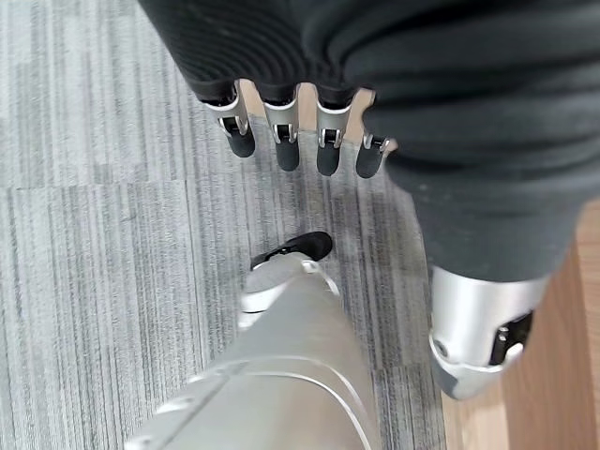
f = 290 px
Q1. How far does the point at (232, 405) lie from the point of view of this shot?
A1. The point at (232, 405) sits 0.111 m from the camera.

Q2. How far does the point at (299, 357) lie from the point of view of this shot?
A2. The point at (299, 357) sits 0.149 m from the camera.

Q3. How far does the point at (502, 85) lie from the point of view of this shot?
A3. The point at (502, 85) sits 0.048 m from the camera.

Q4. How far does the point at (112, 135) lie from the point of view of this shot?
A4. The point at (112, 135) sits 0.589 m from the camera.

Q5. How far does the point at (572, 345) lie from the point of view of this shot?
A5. The point at (572, 345) sits 0.660 m from the camera.

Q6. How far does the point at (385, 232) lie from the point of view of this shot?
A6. The point at (385, 232) sits 0.678 m from the camera.

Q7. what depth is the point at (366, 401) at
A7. The photo places the point at (366, 401) at a depth of 0.154 m.

